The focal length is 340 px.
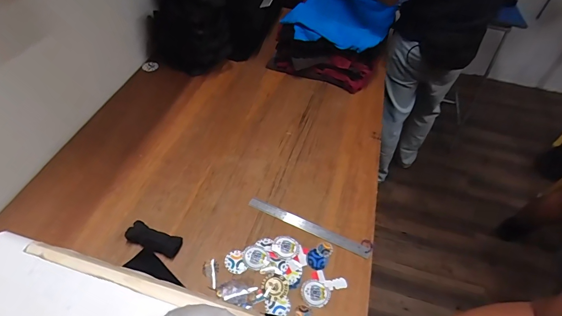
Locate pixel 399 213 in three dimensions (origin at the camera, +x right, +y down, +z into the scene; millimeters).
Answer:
(661, 307, 1865)

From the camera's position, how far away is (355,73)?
1198 mm

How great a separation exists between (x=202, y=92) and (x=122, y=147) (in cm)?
32.4

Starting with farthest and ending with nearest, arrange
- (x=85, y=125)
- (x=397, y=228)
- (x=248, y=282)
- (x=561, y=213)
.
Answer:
(x=397, y=228)
(x=561, y=213)
(x=85, y=125)
(x=248, y=282)

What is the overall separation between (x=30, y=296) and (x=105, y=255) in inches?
9.82

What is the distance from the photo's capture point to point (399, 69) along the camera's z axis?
142.3 centimetres

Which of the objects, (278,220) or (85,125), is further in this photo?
(85,125)

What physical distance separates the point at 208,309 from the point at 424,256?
1.489m

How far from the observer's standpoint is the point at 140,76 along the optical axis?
1.204 m

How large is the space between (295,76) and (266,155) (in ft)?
1.339

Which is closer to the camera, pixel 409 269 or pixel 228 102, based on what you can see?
pixel 228 102

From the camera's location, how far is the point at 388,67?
1.410 metres

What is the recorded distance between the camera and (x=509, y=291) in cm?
170.6

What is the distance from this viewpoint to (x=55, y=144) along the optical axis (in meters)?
1.015

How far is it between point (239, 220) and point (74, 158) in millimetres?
537

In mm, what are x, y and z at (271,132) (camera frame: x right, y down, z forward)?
(-31, -80, 1058)

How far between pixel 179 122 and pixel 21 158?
0.452 metres

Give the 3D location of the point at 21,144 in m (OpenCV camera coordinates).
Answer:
(-0.743, -0.040, 0.960)

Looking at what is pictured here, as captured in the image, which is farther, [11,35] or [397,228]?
[397,228]

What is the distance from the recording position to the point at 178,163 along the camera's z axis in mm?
961

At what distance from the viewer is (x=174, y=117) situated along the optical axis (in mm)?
1080

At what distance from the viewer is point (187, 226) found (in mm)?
828

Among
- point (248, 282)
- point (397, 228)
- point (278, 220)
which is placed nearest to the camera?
point (248, 282)
